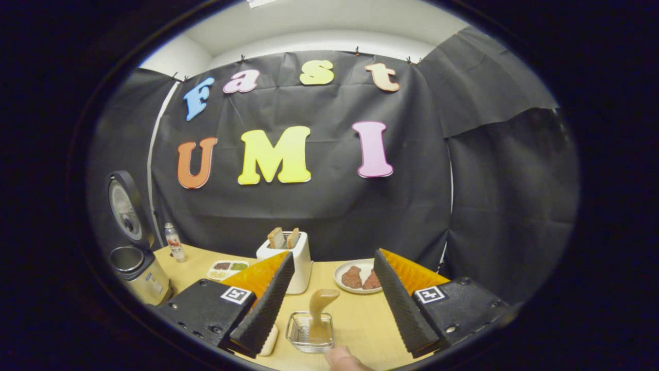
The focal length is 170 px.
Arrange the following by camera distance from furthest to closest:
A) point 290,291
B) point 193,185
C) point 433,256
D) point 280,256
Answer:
point 433,256 → point 193,185 → point 290,291 → point 280,256

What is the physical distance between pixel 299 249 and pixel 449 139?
3.063ft

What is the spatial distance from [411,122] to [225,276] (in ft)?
3.779

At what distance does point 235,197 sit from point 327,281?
59.1cm

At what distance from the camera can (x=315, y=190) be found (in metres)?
0.727

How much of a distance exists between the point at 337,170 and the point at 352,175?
0.227 ft

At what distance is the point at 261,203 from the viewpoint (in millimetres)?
715

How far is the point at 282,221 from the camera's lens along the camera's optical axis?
713 mm

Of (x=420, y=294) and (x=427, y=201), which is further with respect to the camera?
(x=427, y=201)

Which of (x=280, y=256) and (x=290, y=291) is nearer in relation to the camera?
(x=280, y=256)

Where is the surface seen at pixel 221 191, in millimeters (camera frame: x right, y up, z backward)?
(-547, -16, -688)

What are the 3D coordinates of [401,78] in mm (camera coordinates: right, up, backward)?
(464, 833, -781)

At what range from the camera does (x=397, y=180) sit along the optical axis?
738mm

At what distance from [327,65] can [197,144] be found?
949mm

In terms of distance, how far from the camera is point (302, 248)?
432 millimetres

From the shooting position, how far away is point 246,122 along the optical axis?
0.726m

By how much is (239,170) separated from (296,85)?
628mm

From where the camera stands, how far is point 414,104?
76.3cm

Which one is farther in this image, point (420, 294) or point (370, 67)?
point (370, 67)

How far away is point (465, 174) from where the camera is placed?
62.3cm

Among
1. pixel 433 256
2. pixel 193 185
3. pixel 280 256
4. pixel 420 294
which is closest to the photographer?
pixel 420 294

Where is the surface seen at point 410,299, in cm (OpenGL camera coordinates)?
(4.3, -6.8, -6.3)

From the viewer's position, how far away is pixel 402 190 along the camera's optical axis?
0.737m
